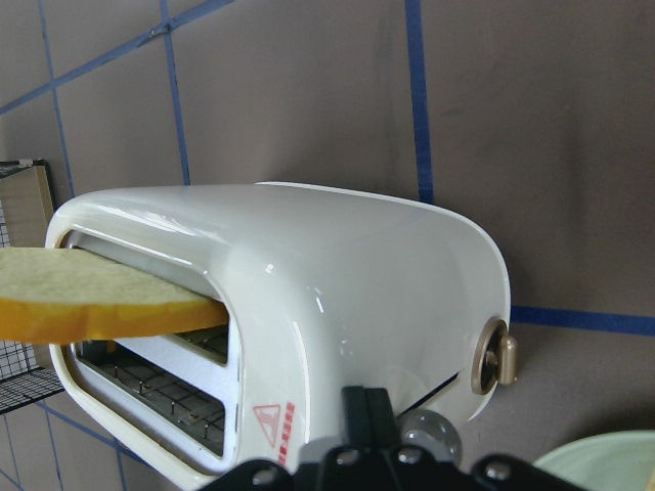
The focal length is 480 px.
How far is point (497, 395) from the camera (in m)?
0.290
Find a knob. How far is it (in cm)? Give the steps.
Location: (430, 432)
Endpoints: (402, 417), (462, 450)
Apparent span = sqrt((462 - 402)^2 + (450 - 417)^2) = 68 px
Actual span ≈ 2.2 cm
Distance from the camera = focal length * actual span / apparent span = 480 * 2.2 / 68 = 15.5 cm
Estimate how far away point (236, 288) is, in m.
0.171
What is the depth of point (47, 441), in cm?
81.6
